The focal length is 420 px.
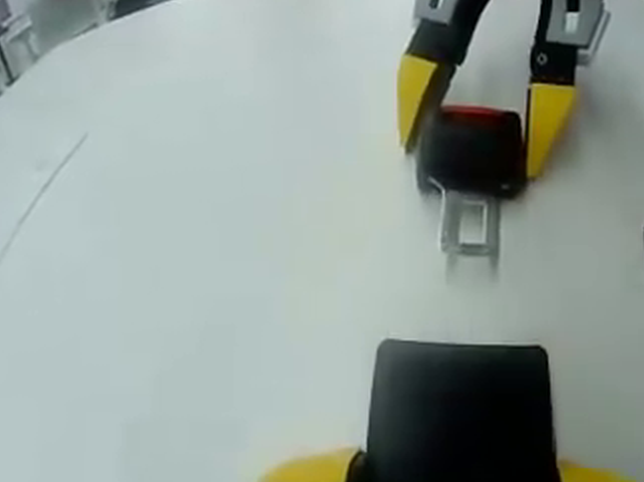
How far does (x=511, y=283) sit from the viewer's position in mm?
155

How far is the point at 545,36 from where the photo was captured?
0.554 ft

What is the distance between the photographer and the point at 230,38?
418 mm

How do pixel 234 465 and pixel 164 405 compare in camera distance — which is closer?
pixel 234 465

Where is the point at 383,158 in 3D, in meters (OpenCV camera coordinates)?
(0.032, -0.044, 0.222)

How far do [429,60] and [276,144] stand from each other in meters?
0.102

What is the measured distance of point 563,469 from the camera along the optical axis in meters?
0.081

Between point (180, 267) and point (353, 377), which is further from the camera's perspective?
point (180, 267)

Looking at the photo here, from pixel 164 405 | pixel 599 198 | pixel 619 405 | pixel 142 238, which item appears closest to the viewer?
pixel 619 405

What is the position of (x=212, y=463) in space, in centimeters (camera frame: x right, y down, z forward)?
(-4.4, 7.7, 13.5)

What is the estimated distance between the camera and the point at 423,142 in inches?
7.50

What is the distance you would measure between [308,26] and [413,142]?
0.247 metres

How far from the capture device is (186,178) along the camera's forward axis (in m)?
0.250

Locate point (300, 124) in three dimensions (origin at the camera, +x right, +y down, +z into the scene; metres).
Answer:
(-0.016, -0.073, 0.262)

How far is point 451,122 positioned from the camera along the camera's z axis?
18.8cm

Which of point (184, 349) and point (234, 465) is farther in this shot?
point (184, 349)

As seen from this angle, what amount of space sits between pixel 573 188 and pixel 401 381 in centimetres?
14.1

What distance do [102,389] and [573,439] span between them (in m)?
0.191

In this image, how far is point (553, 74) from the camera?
0.169 metres

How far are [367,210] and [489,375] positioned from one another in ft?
0.363

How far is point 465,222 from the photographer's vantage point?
7.12 inches

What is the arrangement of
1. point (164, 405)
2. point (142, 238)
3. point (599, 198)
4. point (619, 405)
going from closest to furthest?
point (619, 405)
point (164, 405)
point (599, 198)
point (142, 238)

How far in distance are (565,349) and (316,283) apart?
10.2 cm
